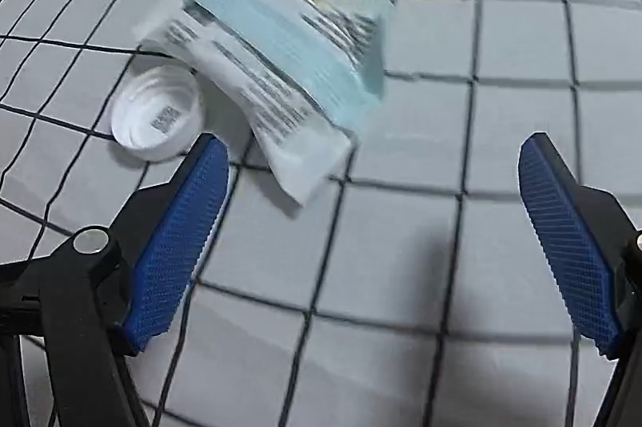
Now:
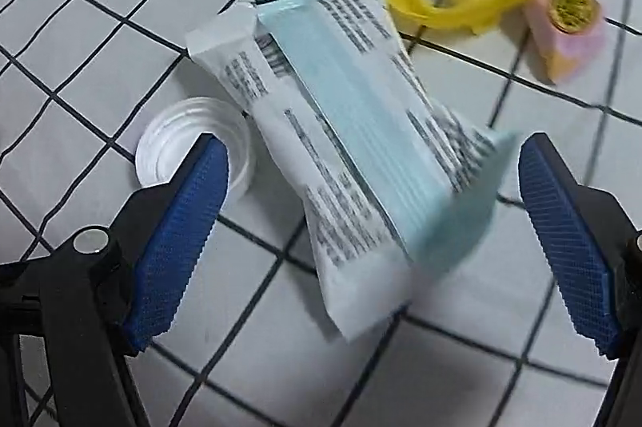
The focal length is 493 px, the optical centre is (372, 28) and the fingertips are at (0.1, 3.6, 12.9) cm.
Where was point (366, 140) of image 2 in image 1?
[277, 43]
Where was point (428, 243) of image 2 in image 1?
[342, 105]
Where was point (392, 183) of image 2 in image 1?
[303, 65]
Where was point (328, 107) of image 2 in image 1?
[245, 31]
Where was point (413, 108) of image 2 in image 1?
[306, 12]
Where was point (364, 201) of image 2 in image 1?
[285, 86]
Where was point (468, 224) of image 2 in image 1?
[371, 84]
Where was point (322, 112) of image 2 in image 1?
[241, 35]
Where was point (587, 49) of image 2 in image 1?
out of view
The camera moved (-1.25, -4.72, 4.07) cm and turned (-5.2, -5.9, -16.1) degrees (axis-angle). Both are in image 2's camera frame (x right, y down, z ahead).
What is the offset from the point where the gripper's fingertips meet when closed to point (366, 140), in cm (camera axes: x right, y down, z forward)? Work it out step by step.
In image 1: (277, 43)
Lens distortion: small
Without the rotation = (277, 43) rotated by (5.2, 5.9, 16.1) degrees = (334, -21)
Disparity in y = -21 - 140 = -161 px
Pixels from centre = -21 - 28 = -49 px
Depth = (focal length × move down - pixels from centre × move ahead) / disparity = (493 × (-4.72) - (-49) × 4.07) / (-161) = (-2326.96 - (-199.43)) / (-161) = -2127.53 / (-161) = 13.2 cm
Right of the camera = (x - centre x) × depth / focal length = (366 - 372) × 13.2 / 493 = -0.2 cm
Down from the camera = (y - centre y) × depth / focal length = (140 - 28) × 13.2 / 493 = 3.0 cm
From the fingertips = (right, down, depth) - fingertips = (-0.2, 3.0, 13.2) - (0.1, 3.6, 12.9) = (-0.3, -0.6, 0.3) cm
Would the fingertips close on that exact spot? yes
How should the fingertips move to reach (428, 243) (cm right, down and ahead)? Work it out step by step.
In image 1: (342, 105)
Lens distortion: too large to triangulate
Depth ≈ 12.1 cm
Right of the camera ≈ 1.5 cm
Down from the camera ≈ 5.7 cm
From the fingertips = (right, down, depth) - fingertips = (1.5, 5.7, 12.1) - (0.1, 3.6, 12.9) = (1.4, 2.1, -0.8) cm
Would the fingertips close on that exact spot? maybe
